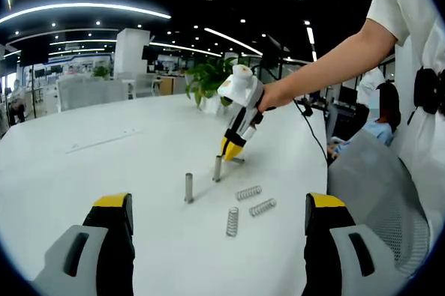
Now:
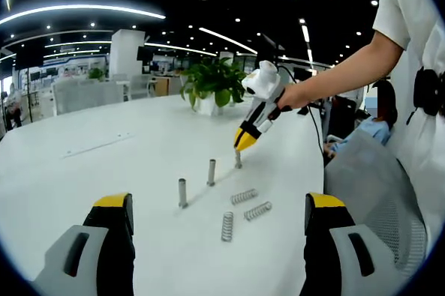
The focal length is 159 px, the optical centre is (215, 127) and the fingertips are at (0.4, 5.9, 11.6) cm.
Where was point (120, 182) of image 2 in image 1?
[124, 178]
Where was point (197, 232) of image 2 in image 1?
[202, 227]
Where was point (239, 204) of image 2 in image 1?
[244, 200]
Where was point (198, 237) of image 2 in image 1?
[203, 232]
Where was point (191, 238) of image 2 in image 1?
[196, 233]
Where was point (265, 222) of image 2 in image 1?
[268, 218]
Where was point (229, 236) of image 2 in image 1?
[234, 231]
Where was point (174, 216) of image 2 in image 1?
[179, 211]
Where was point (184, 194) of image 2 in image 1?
[191, 189]
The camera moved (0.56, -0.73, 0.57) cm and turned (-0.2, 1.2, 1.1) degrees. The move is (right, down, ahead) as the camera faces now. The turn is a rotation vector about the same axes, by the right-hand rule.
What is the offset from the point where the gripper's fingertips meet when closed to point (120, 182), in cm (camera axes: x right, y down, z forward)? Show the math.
Match in image 1: (124, 178)
Lens distortion: too large to triangulate
Depth by eye ≈ 27.5 cm
Right of the camera ≈ -20.0 cm
Down from the camera ≈ 11.5 cm
Offset = (right, down, depth) − fingertips = (-20.0, 11.5, 27.5) − (0.4, 5.9, 11.6) = (-20.4, 5.6, 15.9) cm
Between the fingers? no
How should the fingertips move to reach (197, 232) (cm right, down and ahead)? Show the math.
Match in image 1: (202, 227)
Lens distortion: too large to triangulate
Depth by eye ≈ 20.1 cm
Right of the camera ≈ -2.8 cm
Down from the camera ≈ 15.9 cm
Offset = (right, down, depth) − fingertips = (-2.8, 15.9, 20.1) − (0.4, 5.9, 11.6) = (-3.2, 10.0, 8.5) cm
Between the fingers? no
